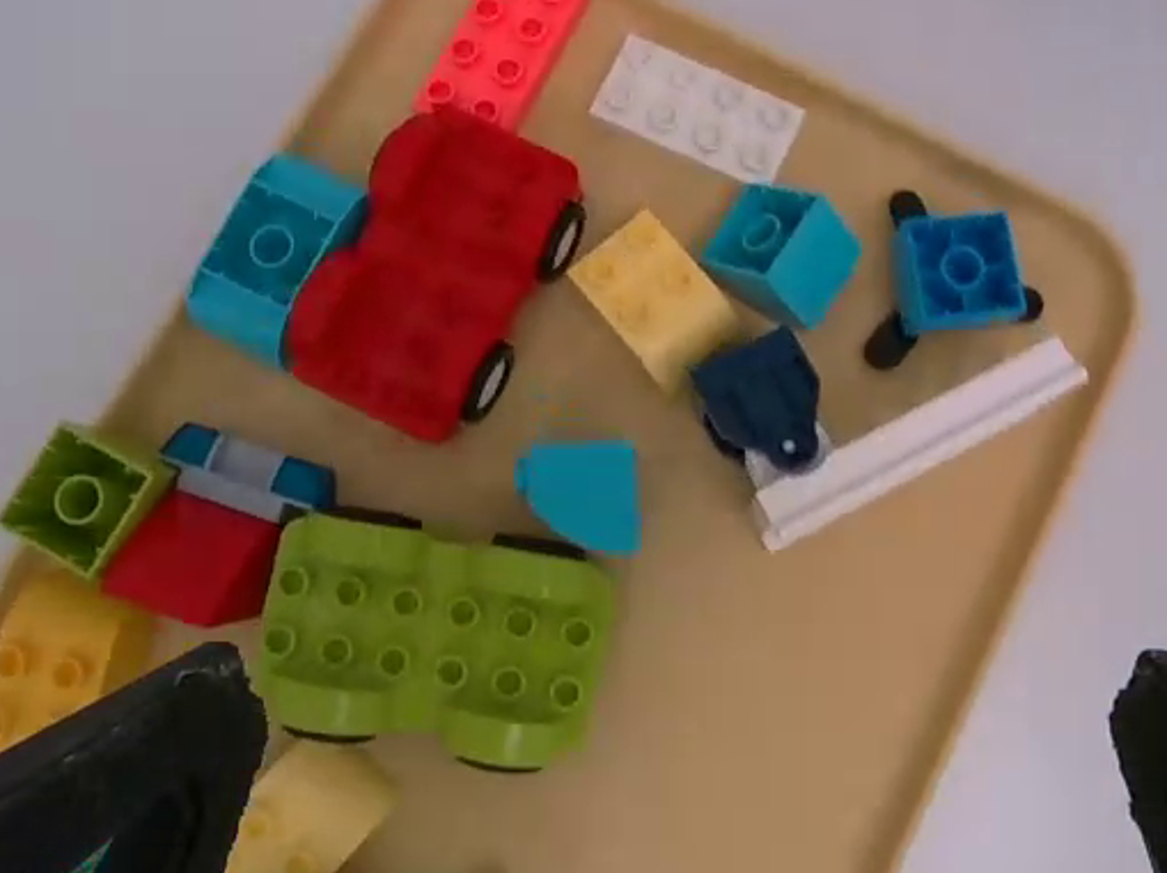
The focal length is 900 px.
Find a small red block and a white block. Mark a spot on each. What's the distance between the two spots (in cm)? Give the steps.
Small red block: at (500, 42), depth ≈ 29.7 cm
White block: at (698, 108), depth ≈ 29.4 cm
Offset in the image plane ≈ 6.9 cm
Depth offset = 29.7 − 29.4 = 0.3 cm
Straight-line distance = √(offset in the image plane² + depth offset²) = √(6.9² + 0.3²) = 6.9 cm
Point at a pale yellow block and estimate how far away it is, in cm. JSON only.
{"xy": [306, 826], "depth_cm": 24.0}
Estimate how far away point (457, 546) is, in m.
0.252
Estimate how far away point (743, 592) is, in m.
0.274
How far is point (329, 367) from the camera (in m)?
0.261
